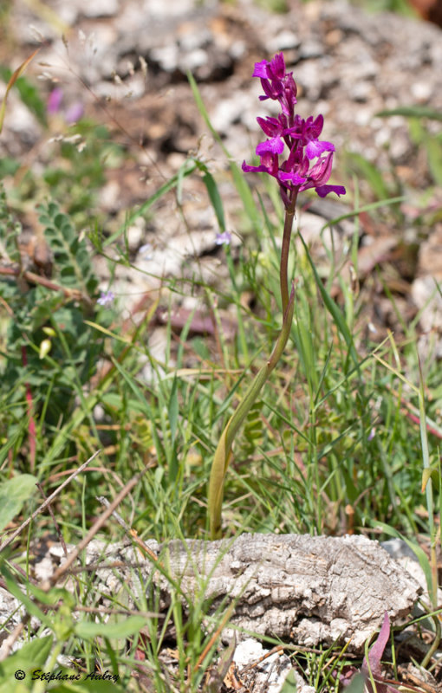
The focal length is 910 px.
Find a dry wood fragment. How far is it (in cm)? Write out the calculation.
Position in the image: (274, 583)
Edge pixels: (87, 560), (417, 596)
Apparent size = √((417 - 87)² + (596 - 560)²) = 332 px
Physical size ≈ 15.0 cm
Distance from the camera = focal length · physical size / apparent size = 910 · 15.0 / 332 = 41.1 cm
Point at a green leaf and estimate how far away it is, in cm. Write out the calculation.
Position in the image: (332, 308)
Edge pixels: (299, 234), (358, 367)
Apparent size = √((358 - 299)² + (367 - 234)²) = 145 px
Physical size ≈ 7.1 cm
Distance from the camera = focal length · physical size / apparent size = 910 · 7.1 / 145 = 44.6 cm
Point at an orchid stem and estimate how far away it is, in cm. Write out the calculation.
Position in the image: (254, 386)
Edge pixels: (212, 537), (295, 194)
Apparent size = √((295 - 212)² + (537 - 194)²) = 353 px
Physical size ≈ 15.5 cm
Distance from the camera = focal length · physical size / apparent size = 910 · 15.5 / 353 = 40.0 cm
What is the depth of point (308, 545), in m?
0.420
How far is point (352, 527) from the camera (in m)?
0.462
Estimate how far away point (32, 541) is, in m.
0.468
